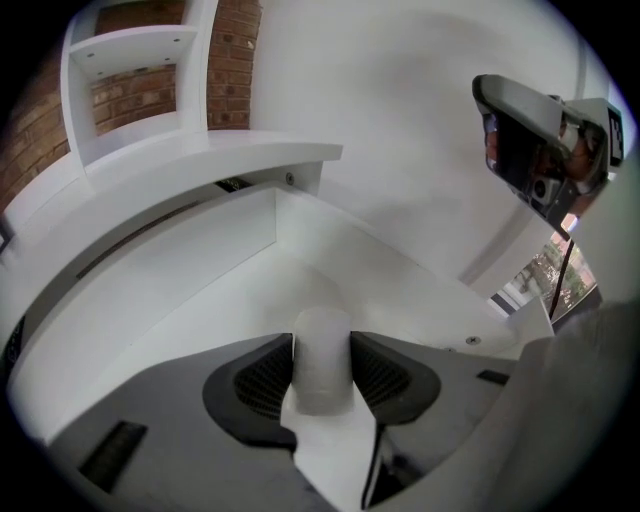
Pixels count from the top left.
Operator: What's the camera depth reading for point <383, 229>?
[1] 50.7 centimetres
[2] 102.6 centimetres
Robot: [1] 50.7 centimetres
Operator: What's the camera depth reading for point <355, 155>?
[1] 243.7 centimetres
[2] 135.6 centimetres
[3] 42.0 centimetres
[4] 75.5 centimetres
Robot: [3] 42.0 centimetres
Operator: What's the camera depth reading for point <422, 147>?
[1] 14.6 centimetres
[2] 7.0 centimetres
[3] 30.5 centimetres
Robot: [3] 30.5 centimetres
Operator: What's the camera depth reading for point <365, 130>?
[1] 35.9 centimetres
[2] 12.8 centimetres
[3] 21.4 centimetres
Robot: [1] 35.9 centimetres
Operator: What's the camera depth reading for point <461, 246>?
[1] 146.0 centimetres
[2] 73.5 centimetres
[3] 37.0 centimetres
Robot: [3] 37.0 centimetres
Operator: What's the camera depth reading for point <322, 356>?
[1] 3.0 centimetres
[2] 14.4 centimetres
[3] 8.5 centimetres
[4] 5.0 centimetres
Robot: [3] 8.5 centimetres
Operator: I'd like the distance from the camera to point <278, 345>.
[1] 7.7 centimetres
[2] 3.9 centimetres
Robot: [1] 7.7 centimetres
